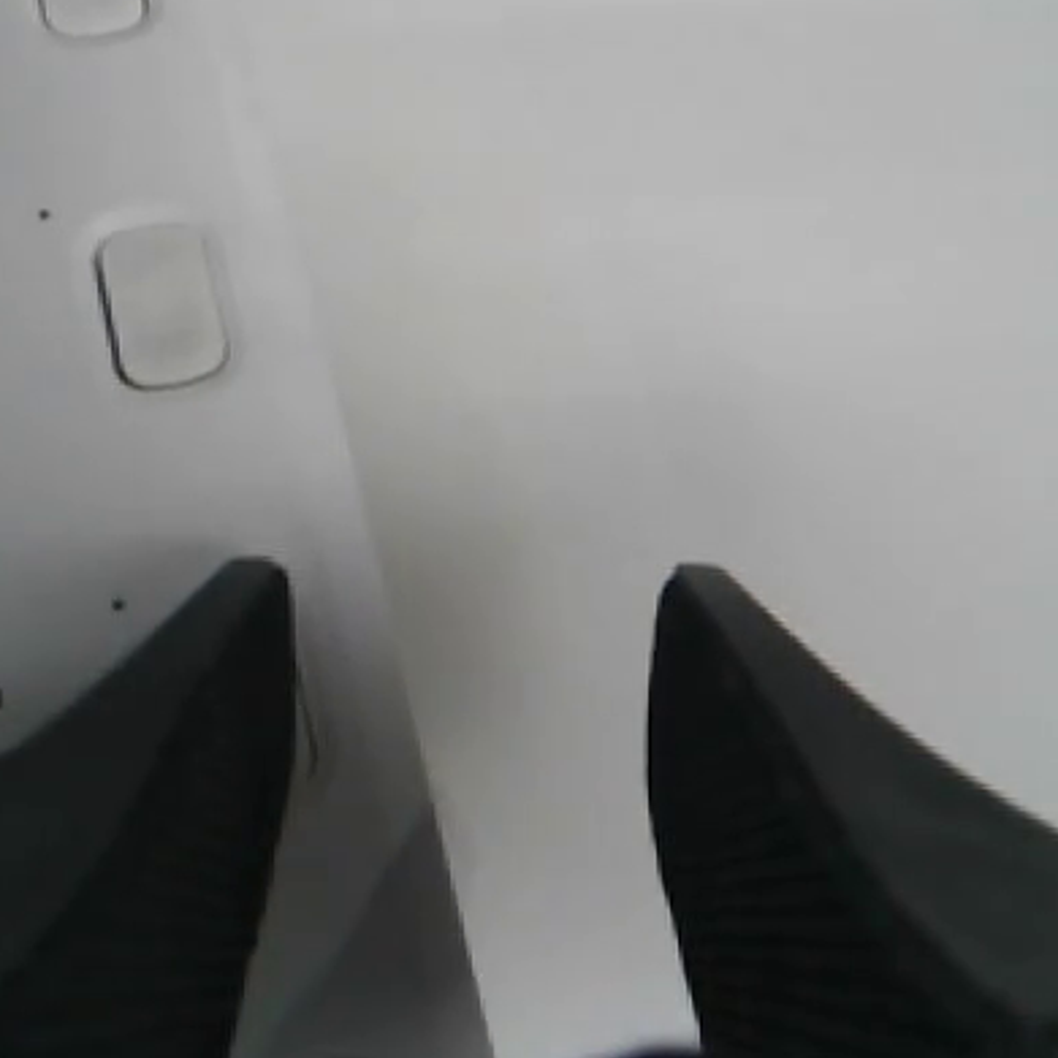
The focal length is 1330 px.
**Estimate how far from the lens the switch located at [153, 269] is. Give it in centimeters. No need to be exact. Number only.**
14

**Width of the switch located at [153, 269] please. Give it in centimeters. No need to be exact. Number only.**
1

